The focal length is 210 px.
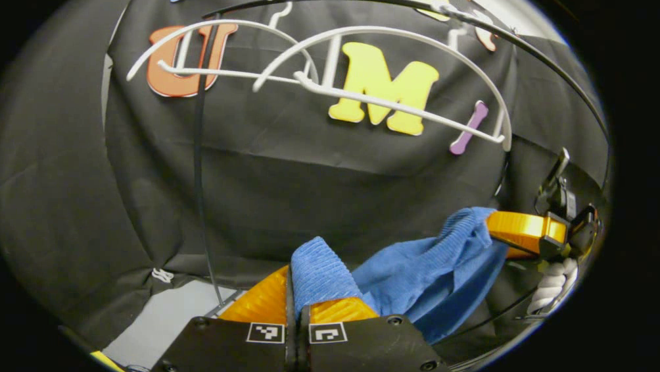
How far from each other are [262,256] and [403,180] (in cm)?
67.4

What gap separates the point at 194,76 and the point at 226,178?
0.382 metres

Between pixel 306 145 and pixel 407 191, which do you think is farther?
pixel 407 191

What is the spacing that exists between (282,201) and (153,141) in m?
0.513

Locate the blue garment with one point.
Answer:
(405, 264)

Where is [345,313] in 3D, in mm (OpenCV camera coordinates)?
(10, 68, 82)

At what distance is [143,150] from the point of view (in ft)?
1.634

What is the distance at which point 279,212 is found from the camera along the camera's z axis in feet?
2.359

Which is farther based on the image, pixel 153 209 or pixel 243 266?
pixel 243 266

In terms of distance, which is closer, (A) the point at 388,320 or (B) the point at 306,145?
(A) the point at 388,320

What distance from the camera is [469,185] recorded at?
31.64 inches

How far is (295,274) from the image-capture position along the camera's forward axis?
4.50 inches

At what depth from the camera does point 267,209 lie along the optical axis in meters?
0.700

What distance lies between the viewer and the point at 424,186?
0.791m

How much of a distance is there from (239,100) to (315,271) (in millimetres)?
564

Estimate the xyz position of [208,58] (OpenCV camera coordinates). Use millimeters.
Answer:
(-223, -279, 283)

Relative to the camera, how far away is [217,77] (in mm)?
451

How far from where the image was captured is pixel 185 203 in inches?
25.81
